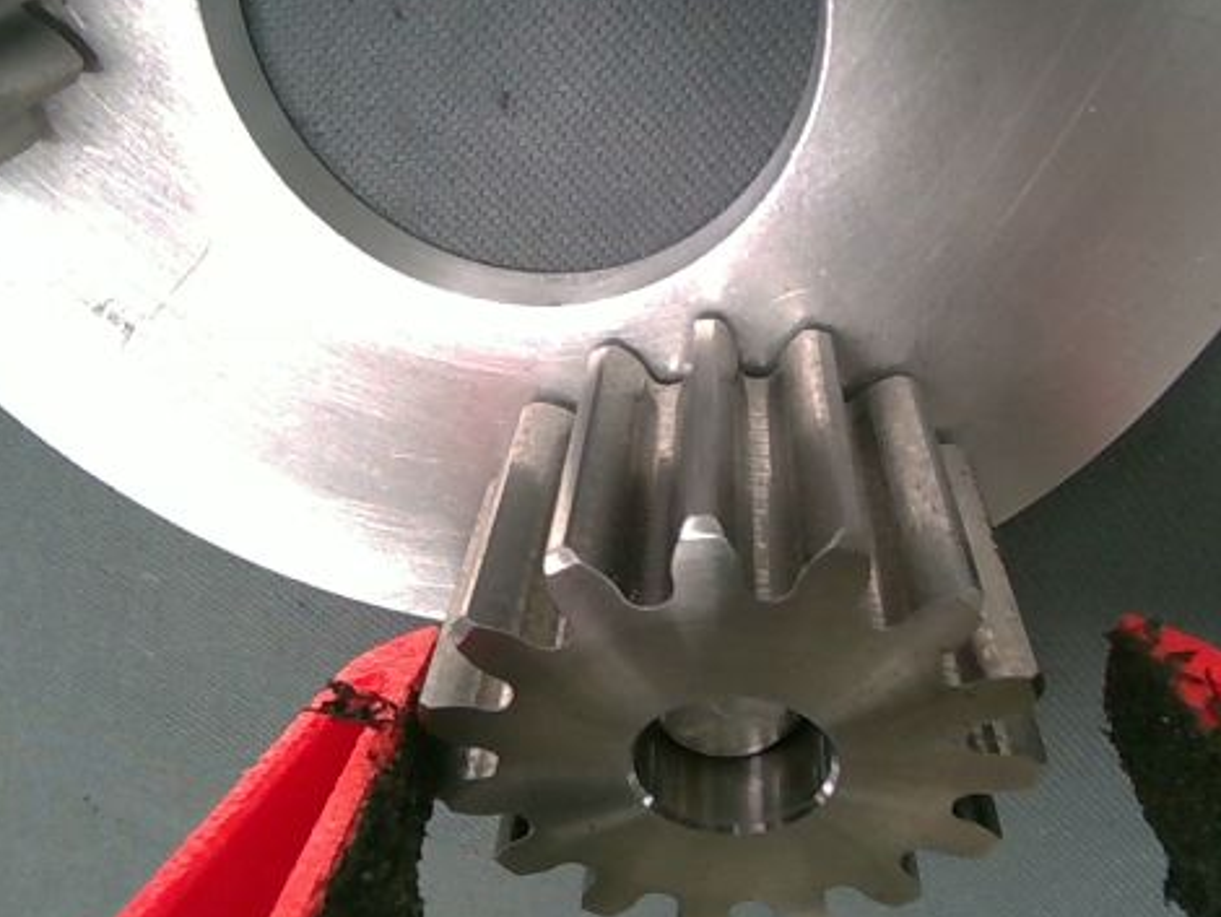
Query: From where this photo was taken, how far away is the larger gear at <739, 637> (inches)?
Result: The larger gear at <739, 637> sits about 2.8 in away.
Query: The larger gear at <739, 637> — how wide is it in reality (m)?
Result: Approximately 0.047 m.
